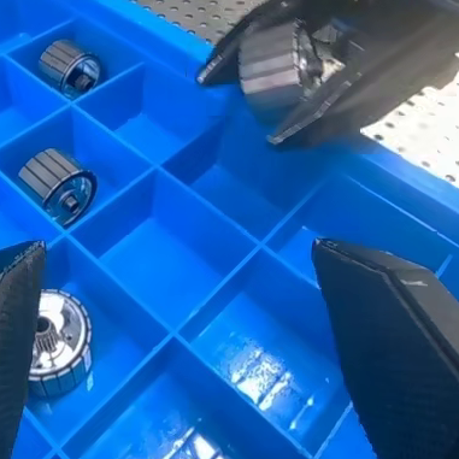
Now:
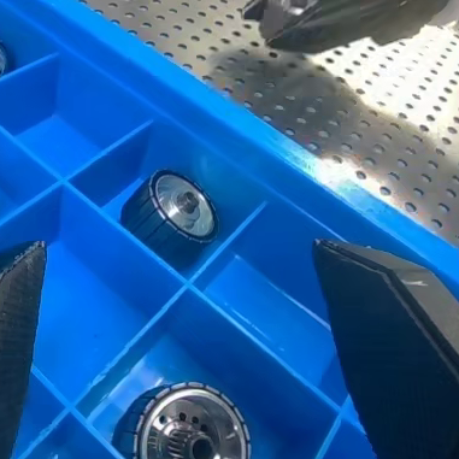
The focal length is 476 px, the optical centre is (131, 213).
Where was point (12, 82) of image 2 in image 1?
[109, 89]
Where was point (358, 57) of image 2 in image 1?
hidden
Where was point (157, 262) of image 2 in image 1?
[235, 227]
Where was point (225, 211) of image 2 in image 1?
[292, 187]
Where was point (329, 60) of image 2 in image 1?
hidden
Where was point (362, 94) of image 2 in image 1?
hidden
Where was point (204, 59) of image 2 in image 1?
hidden
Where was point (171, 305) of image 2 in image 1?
[248, 260]
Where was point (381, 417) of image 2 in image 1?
on the gripper
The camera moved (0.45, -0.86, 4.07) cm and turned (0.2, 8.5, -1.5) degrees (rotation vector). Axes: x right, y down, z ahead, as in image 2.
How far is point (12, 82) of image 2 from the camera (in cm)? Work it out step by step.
Same point in image 1: (109, 89)
Lens distortion: small
Without the rotation = (109, 89) rotated by (-0.2, -8.5, 1.5) degrees = (41, 87)
Disparity in x = 41 - 12 = 29 px
Pixels from centre = 41 - 131 = -90 px
Depth = (focal length * move right - pixels from centre * move ahead) / disparity = (476 * 0.45 - (-90) * 4.07) / 29 = (214.2 - (-366.3)) / 29 = 580.5 / 29 = 20.0 cm
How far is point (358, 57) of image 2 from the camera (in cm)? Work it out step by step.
Same point in image 1: hidden, so can't triangulate
Depth by eye: about 34.3 cm
